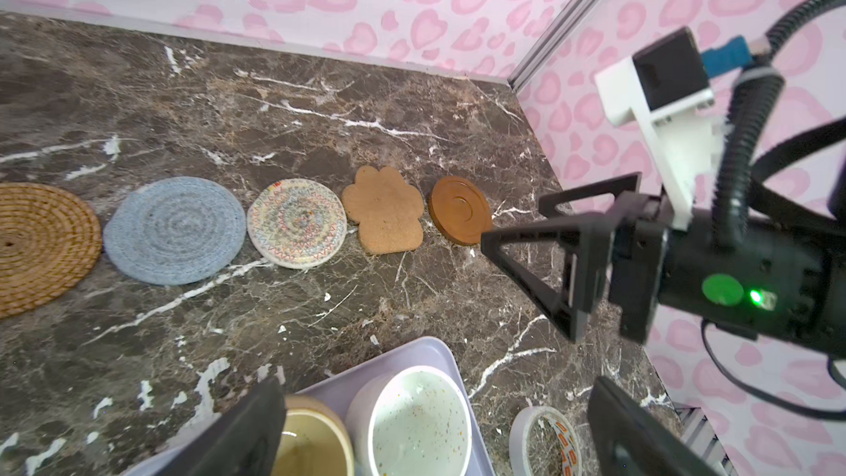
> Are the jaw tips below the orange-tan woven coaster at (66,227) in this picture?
Yes.
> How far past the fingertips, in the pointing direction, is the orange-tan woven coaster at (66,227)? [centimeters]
The orange-tan woven coaster at (66,227) is 17.8 centimeters ahead.
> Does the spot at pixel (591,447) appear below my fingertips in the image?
Yes.
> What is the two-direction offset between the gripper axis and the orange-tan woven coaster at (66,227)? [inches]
Aligning the claw with the orange-tan woven coaster at (66,227) in the gripper frame takes 12.1 inches left and 1.7 inches down.
